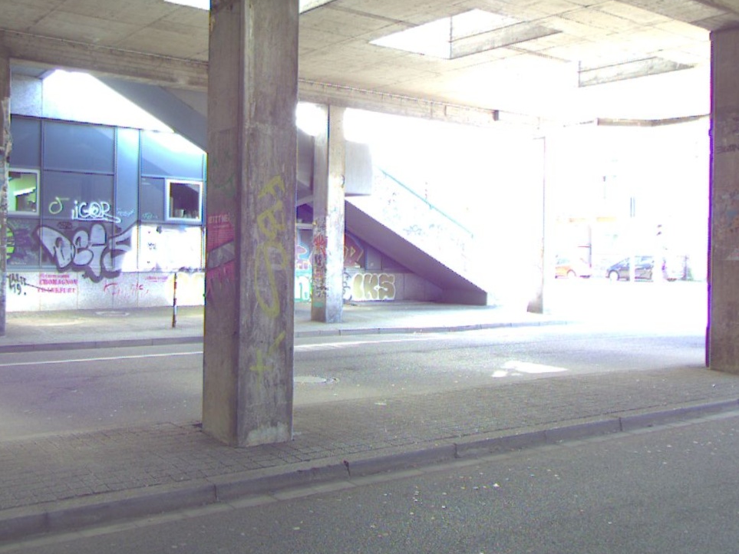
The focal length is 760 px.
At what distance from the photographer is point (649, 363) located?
10075 mm

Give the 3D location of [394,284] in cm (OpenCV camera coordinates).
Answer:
(64, 19, 2241)

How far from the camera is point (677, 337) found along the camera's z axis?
14.5 m

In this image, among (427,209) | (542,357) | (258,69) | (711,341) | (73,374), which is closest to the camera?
(258,69)

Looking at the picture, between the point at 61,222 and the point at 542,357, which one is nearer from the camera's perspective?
the point at 542,357

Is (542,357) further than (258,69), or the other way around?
(542,357)

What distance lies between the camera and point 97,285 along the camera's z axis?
16.4 meters

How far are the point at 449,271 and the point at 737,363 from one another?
12.1 metres

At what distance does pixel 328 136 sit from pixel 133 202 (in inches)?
189

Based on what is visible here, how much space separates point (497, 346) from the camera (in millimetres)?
12271

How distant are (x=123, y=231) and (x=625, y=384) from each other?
1190 cm

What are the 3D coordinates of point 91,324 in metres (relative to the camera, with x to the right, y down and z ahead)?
(-4.94, 0.83, 12.92)

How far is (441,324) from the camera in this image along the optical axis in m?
16.8

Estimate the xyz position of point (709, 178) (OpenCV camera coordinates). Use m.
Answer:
(4.09, -1.18, 10.13)

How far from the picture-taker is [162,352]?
10.5 m

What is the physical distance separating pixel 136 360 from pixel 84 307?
7.06 m

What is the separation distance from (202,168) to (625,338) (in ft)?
34.2

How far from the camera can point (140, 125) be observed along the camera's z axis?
16877 mm

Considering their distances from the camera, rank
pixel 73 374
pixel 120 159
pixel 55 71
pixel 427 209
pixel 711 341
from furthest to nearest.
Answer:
pixel 427 209, pixel 120 159, pixel 55 71, pixel 711 341, pixel 73 374

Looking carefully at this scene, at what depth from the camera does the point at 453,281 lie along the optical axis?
22.7 meters

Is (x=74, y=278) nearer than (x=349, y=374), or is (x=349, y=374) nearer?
(x=349, y=374)

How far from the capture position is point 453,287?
22.7 meters

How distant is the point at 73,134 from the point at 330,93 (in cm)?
571
